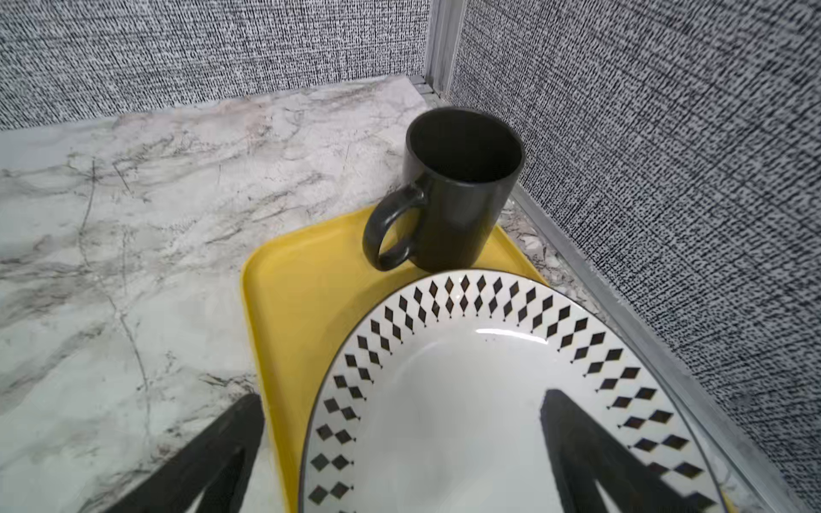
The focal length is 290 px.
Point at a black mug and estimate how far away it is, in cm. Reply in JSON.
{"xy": [462, 190], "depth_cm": 17.8}
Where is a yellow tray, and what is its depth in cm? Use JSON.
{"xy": [302, 284], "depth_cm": 23.3}
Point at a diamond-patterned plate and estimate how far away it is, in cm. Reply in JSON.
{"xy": [466, 400], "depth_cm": 18.5}
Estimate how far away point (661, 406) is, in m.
0.164
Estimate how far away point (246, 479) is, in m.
0.088
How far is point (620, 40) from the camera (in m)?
0.254
